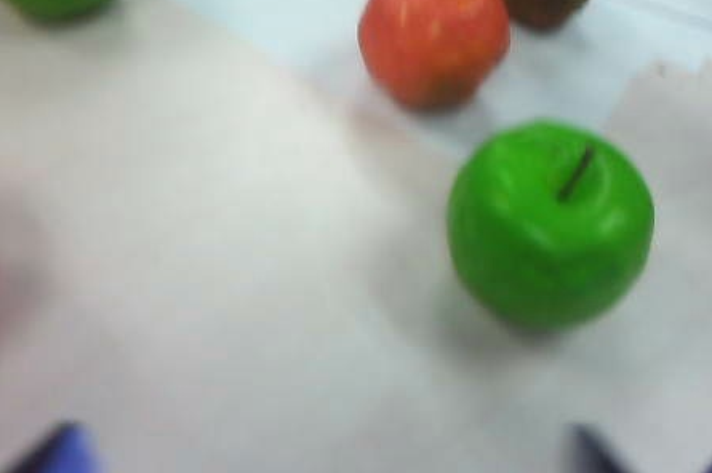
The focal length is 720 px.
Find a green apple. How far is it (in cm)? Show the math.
Position in the image: (549, 206)
Endpoints: (476, 152), (619, 296)
Size in the image = √((619 - 476)² + (296 - 152)²) = 203 px
Real size ≈ 7.6 cm
Distance = focal length × real size / size in the image = 720 × 7.6 / 203 = 27.0 cm
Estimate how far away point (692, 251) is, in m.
0.353
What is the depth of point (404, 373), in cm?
28.8
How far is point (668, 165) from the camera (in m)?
0.389
